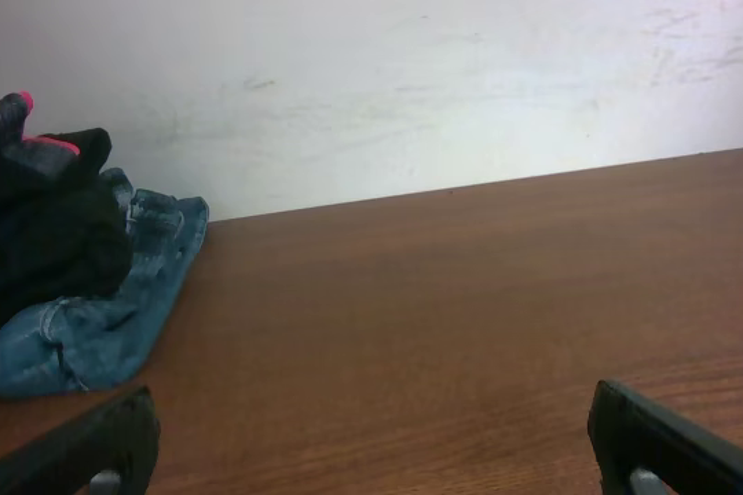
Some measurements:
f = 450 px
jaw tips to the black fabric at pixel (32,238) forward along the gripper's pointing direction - 0.244 meters
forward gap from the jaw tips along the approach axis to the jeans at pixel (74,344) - 0.196 meters
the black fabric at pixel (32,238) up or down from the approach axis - down
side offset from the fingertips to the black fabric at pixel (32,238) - 0.271 meters to the left
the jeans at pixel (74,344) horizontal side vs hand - left
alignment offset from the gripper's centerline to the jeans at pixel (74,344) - 0.227 meters to the left, then 0.137 meters down
